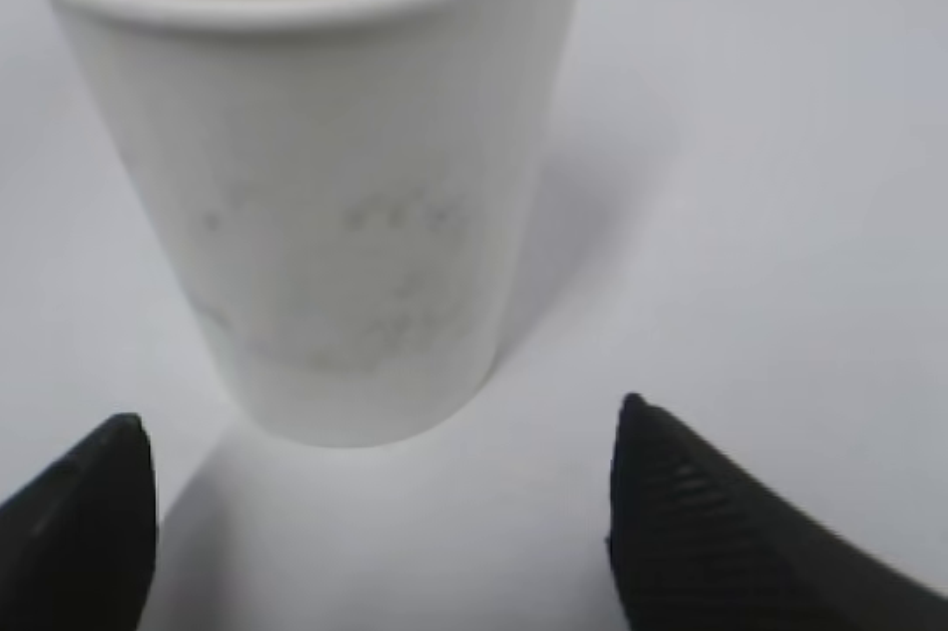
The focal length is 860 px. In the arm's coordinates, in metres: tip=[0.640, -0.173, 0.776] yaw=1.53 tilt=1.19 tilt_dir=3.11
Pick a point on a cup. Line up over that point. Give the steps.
Cup: pixel (329, 198)
Spot straight below the gripper: (384, 523)
Gap right in the picture ~ -0.005 m
Gap up in the picture ~ 0.009 m
Picture right, in the arm's axes = (cos(yaw), sin(yaw)) = (cos(1.53), sin(1.53)) = (0.041, 0.999)
Picture up, in the arm's axes = (-sin(yaw), cos(yaw)) = (-0.999, 0.041)
Move = gap right * picture right + gap up * picture up = -0.005 * (0.041, 0.999) + 0.009 * (-0.999, 0.041) = (-0.009, -0.005) m
Goal = tip + move = (0.640, -0.173) + (-0.009, -0.005) = (0.631, -0.178) m
Distance to move = sqrt((-0.009)**2 + (-0.005)**2) = 0.010 m
Lined up before moving (within 0.02 m)? 0.010 < 0.02, so yes
